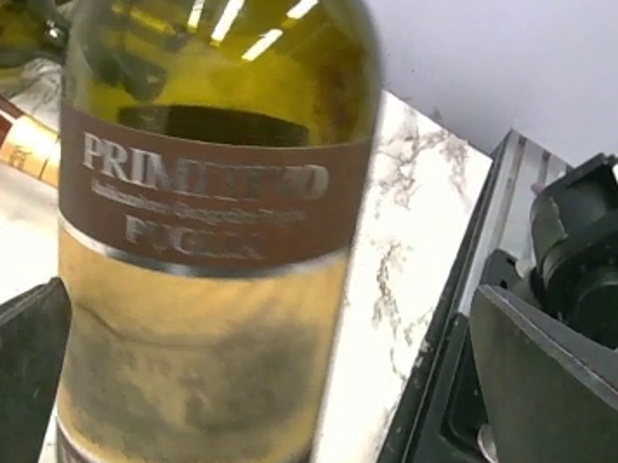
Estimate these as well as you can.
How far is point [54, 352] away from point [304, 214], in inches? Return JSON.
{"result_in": 2.3}
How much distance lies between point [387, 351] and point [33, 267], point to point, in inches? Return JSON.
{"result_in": 8.7}
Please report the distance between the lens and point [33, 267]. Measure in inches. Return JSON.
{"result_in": 14.5}
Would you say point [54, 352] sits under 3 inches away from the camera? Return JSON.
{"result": false}
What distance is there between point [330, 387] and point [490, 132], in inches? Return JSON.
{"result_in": 16.6}
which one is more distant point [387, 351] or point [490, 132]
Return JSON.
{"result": "point [490, 132]"}
